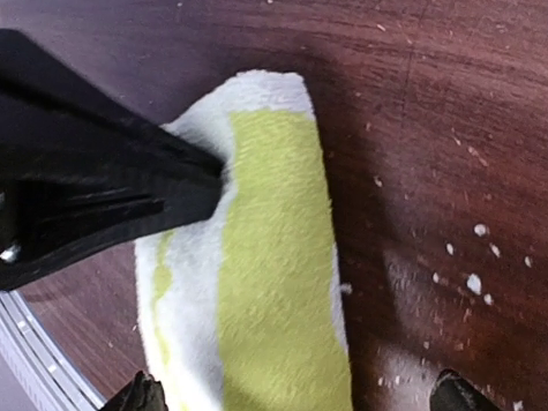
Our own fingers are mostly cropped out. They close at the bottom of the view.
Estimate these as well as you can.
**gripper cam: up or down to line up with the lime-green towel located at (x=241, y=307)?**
Up.

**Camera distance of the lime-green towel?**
About 4 in.

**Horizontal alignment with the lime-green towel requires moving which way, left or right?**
Left.

